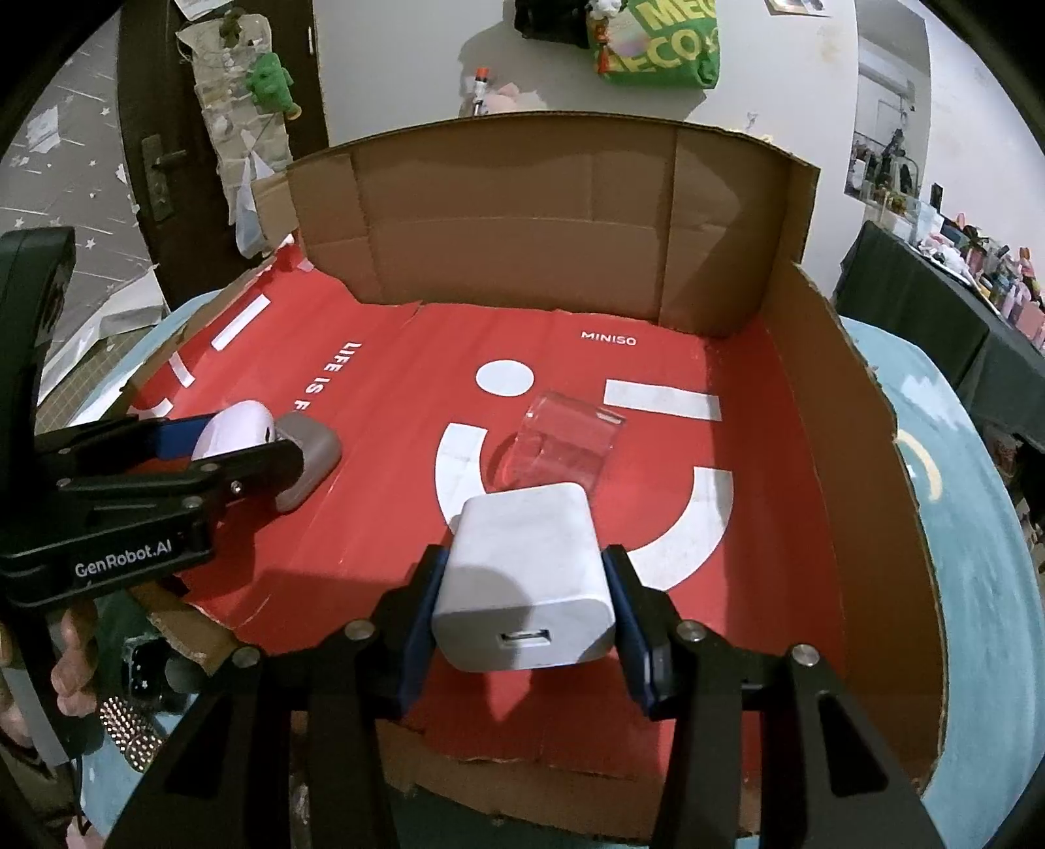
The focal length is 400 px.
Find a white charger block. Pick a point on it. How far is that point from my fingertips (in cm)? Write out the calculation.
Where the fingertips would meet: pixel (527, 563), depth ≈ 12.9 cm
White charger block: pixel (524, 593), depth ≈ 8.9 cm
Ahead = object depth - fingertip depth = 8.9 - 12.9 = -4.0 cm
Right of the fingertips ≈ -0.1 cm
Down from the fingertips ≈ -0.4 cm
Distance = sqrt(ahead^2 + right^2 + down^2) = sqrt((-4.0)^2 + (-0.1)^2 + (-0.4)^2) = 4.0 cm
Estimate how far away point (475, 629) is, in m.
0.088
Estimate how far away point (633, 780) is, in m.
0.086
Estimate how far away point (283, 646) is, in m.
0.117
